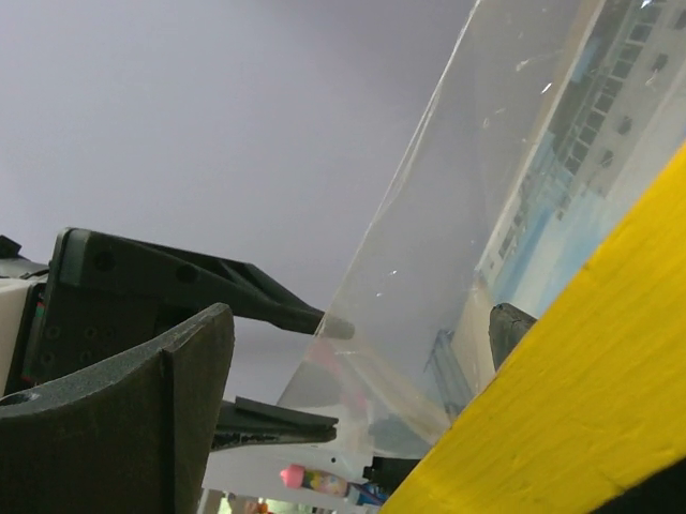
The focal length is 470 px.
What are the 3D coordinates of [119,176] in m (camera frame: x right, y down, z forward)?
(-0.334, -0.121, 0.714)

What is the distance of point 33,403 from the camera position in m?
0.073

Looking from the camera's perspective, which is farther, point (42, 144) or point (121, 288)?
point (42, 144)

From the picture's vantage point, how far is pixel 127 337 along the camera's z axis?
18.9cm

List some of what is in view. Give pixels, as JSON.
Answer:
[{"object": "rail", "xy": [675, 322]}]

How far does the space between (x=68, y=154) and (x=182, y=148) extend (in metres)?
0.165

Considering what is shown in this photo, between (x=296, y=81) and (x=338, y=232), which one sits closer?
(x=296, y=81)

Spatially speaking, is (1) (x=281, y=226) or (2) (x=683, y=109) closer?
(2) (x=683, y=109)

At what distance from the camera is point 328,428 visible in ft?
0.730

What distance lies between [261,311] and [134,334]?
0.167 ft

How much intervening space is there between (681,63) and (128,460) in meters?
0.490

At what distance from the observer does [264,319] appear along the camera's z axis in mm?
207

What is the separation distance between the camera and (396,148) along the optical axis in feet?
2.328

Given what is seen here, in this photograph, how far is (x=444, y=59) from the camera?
0.669 metres

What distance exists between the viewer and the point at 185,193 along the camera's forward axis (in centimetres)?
72.7

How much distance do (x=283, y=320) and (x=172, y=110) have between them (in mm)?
581

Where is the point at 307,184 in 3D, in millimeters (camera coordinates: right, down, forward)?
(-55, -112, 727)

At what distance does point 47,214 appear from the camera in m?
0.725
